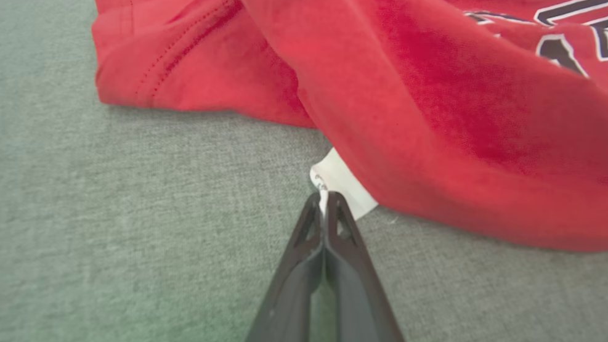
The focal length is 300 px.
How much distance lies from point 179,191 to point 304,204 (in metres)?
0.04

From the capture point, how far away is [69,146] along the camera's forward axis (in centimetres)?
11.5

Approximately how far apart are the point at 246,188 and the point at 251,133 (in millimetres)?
26

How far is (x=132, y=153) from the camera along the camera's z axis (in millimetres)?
114

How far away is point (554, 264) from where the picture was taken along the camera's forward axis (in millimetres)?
98

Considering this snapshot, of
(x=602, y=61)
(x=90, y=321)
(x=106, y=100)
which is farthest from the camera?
(x=602, y=61)

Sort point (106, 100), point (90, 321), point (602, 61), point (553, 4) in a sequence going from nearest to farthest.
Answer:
point (90, 321) < point (106, 100) < point (602, 61) < point (553, 4)

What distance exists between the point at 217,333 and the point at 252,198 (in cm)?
4.4

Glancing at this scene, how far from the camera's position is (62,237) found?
0.313 ft

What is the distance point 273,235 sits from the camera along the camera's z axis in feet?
0.32

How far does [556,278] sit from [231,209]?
118 millimetres

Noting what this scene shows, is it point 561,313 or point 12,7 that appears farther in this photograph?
point 12,7

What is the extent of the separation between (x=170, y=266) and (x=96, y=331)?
2.6 centimetres

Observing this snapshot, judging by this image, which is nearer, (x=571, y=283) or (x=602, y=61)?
(x=571, y=283)

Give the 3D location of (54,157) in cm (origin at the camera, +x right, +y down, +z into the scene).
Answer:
(-9.2, -0.5, 11.2)

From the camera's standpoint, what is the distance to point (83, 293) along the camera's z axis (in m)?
0.09

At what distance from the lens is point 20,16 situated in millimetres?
173

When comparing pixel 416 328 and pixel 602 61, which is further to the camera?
pixel 602 61

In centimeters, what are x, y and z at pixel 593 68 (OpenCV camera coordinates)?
(15.4, -5.5, 14.6)

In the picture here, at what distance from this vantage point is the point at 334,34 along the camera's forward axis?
0.307 feet

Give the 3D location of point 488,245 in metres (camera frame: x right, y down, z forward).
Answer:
(0.067, 0.027, 0.101)

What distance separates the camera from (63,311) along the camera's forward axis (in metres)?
0.08

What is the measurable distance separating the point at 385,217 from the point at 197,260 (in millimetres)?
65
